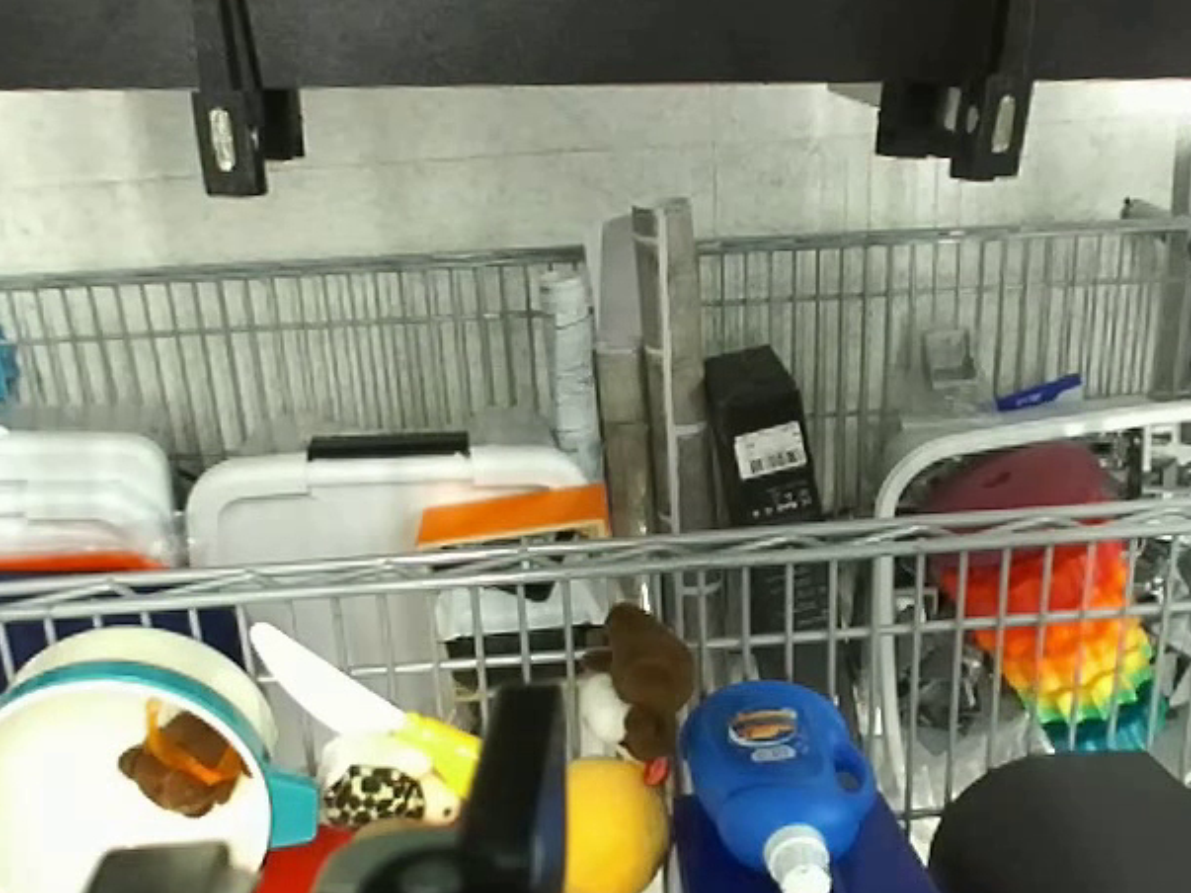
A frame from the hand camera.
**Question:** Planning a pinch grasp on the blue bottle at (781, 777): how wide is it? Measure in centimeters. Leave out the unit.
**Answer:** 6.9

